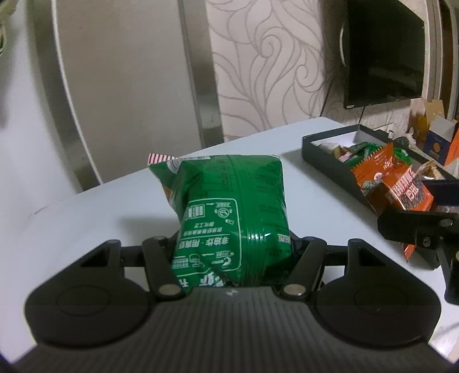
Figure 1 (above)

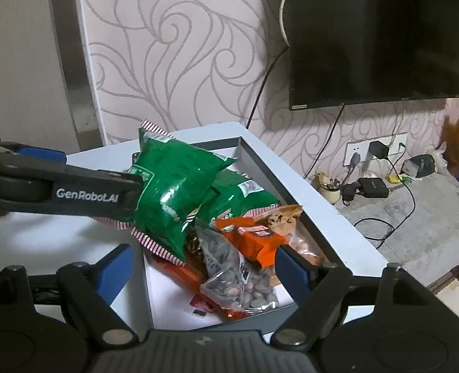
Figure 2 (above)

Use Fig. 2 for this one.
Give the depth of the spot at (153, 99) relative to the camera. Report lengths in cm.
~65.7cm

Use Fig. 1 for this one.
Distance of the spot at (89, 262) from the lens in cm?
~7.1cm

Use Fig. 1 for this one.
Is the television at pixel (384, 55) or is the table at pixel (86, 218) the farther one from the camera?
The television

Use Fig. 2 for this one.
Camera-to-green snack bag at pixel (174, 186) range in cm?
~26.6cm

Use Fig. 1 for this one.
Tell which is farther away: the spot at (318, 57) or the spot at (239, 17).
The spot at (318, 57)

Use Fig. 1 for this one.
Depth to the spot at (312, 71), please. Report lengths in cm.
~58.8cm

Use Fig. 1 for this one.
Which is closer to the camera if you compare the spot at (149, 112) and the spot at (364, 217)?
The spot at (364, 217)

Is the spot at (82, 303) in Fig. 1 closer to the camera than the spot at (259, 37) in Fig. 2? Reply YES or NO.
YES

